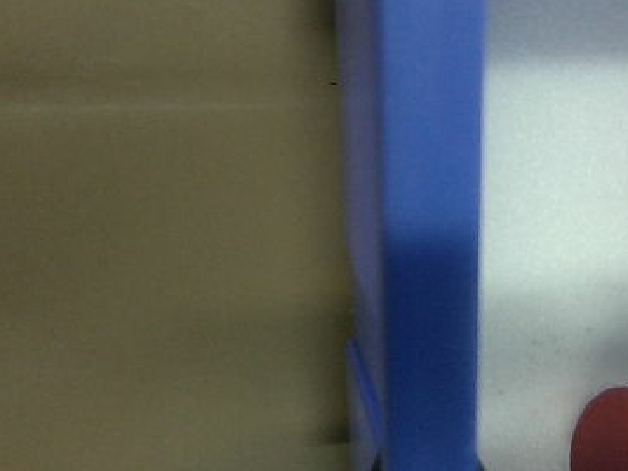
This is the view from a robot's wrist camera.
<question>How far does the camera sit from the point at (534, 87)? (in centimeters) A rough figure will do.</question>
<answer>Looks like 20 centimeters.</answer>
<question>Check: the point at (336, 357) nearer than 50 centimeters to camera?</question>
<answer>yes</answer>
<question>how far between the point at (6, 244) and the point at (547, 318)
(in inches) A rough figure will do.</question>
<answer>The distance is about 6 inches.</answer>
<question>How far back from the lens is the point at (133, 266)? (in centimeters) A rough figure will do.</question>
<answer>Roughly 26 centimeters from the viewpoint.</answer>
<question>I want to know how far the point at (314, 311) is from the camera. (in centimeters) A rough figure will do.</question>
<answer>26 centimeters or so.</answer>
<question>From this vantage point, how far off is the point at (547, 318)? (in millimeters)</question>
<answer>211 millimeters.</answer>
